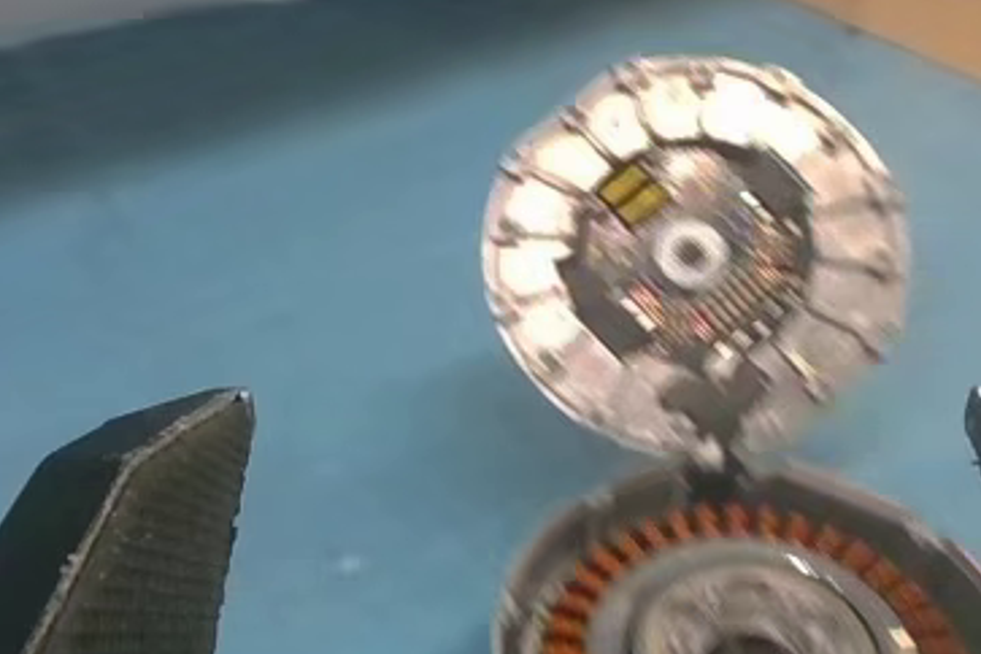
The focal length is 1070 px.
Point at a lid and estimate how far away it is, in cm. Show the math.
Position in the image: (695, 239)
Edges: (563, 110), (826, 401)
Size in pixels = sqrt((826 - 563)**2 + (401 - 110)**2) = 392 px
Actual size ~ 8.3 cm
Distance from the camera = focal length * actual size / size in pixels = 1070 * 8.3 / 392 = 22.7 cm
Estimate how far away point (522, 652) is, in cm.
19.7
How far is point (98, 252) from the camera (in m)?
0.39
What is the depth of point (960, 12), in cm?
54.8
